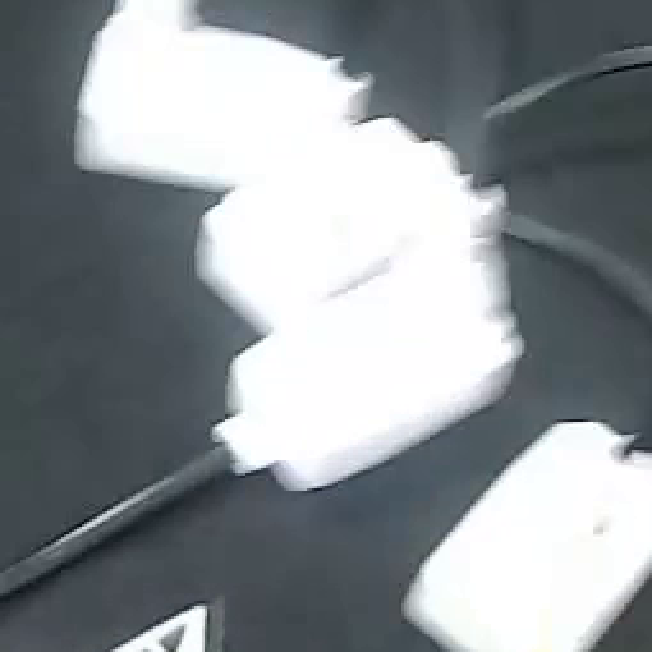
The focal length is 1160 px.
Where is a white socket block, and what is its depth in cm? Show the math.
Location: (551, 556)
Endpoints: (484, 495), (623, 608)
Span in pixels = √((623 − 484)² + (608 − 495)²) = 179 px
Actual span ≈ 3.2 cm
Depth = focal length × actual span ÷ span in pixels = 1160 × 3.2 ÷ 179 = 20.7 cm
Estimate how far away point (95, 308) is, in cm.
24.8
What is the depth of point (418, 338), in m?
0.224
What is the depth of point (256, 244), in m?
0.238
